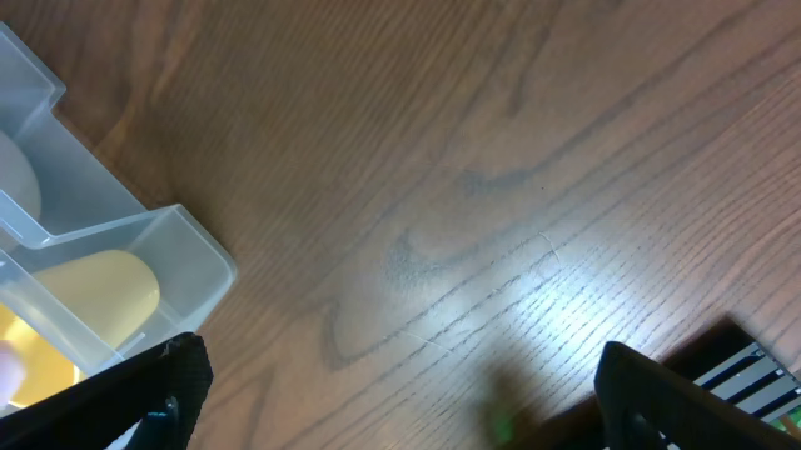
Q1. Quick one: is the container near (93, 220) leftward of the tool tip?
A1. Yes

Q2. Quick check: fingertips to the container, along the approach axis, how far, in mm? Tell me briefly.
A2. 196 mm forward.

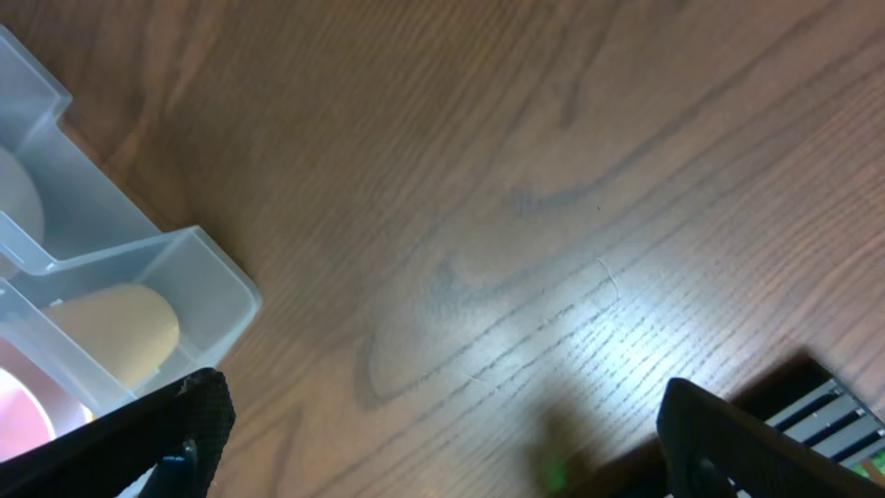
Q3. Quick one: is the pink bowl near (25, 426) leftward of the tool tip?
A3. Yes

Q4. Quick check: fingertips to the pink bowl near (25, 426), along the approach axis, how far, in mm? Tell me briefly.
A4. 79 mm forward.

